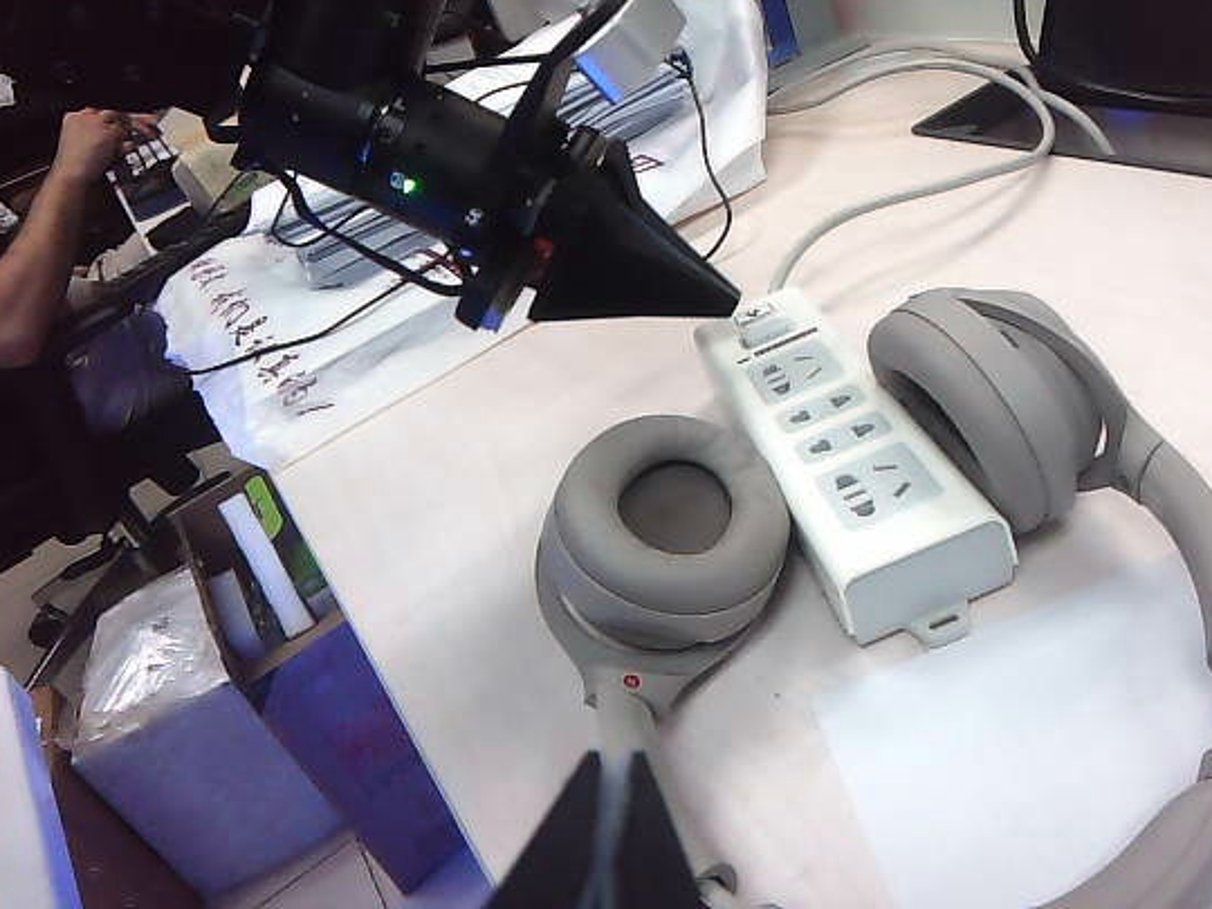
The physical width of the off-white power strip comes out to 5.3 cm.
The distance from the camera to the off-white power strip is 31.2 cm.
